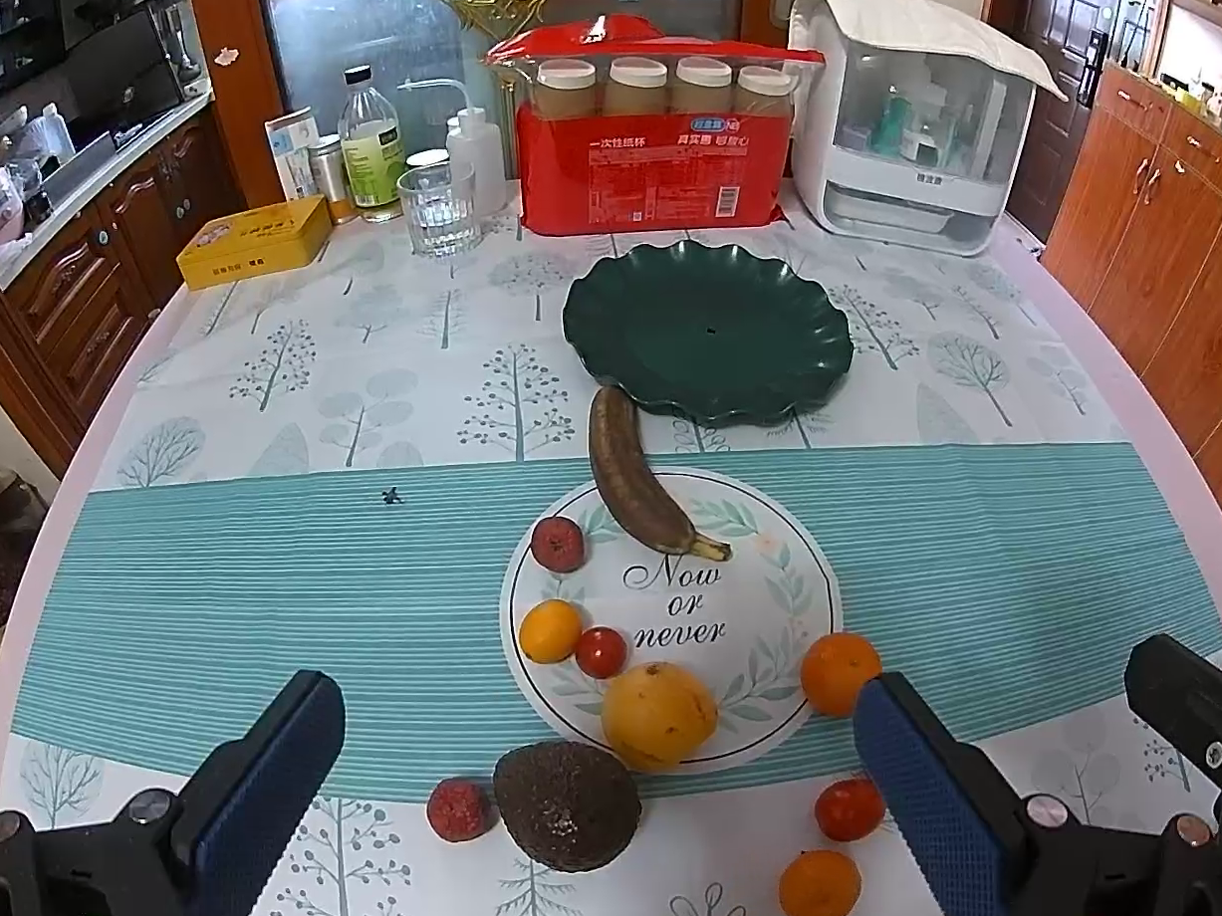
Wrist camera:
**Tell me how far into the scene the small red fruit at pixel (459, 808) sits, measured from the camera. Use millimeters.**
260 mm

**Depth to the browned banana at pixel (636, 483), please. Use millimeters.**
367 mm

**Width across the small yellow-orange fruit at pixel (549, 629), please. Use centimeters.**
3.4 cm

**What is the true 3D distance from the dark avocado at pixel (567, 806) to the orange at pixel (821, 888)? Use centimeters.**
12.5 cm

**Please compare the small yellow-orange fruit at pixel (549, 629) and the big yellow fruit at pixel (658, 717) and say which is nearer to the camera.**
the big yellow fruit

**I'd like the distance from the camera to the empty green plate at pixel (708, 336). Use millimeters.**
495 mm

